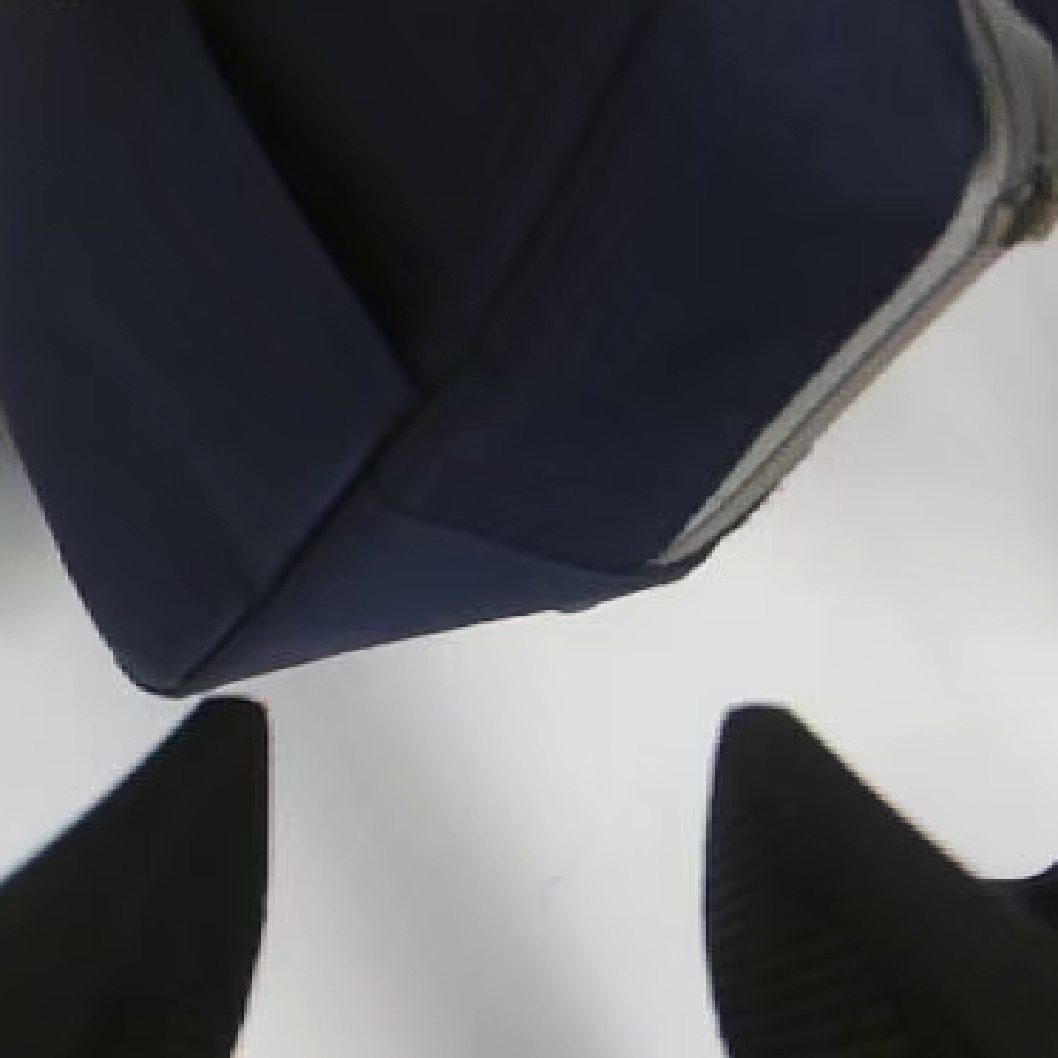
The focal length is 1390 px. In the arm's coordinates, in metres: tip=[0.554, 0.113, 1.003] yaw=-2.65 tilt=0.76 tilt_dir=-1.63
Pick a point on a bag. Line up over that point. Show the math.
Bag: at (477, 199)
Where the gripper would land: (41, 831)
Gap right in the picture: about 0.013 m
Gap up in the picture: about 0.075 m
Picture right, in the arm's axes = (cos(yaw), sin(yaw)) = (cos(-2.65), sin(-2.65)) = (-0.882, -0.472)
Picture up, in the arm's axes = (-sin(yaw), cos(yaw)) = (0.472, -0.882)
Move = gap right * picture right + gap up * picture up = 0.013 * (-0.882, -0.472) + 0.075 * (0.472, -0.882) = (0.024, -0.072) m
New position = tip + move = (0.554, 0.113) + (0.024, -0.072) = (0.578, 0.041) m
Distance to move = sqrt(0.024^2 + (-0.072)^2) = 0.076 m
Lined up already (within 0.02 m)? 0.076 >= 0.02, so no
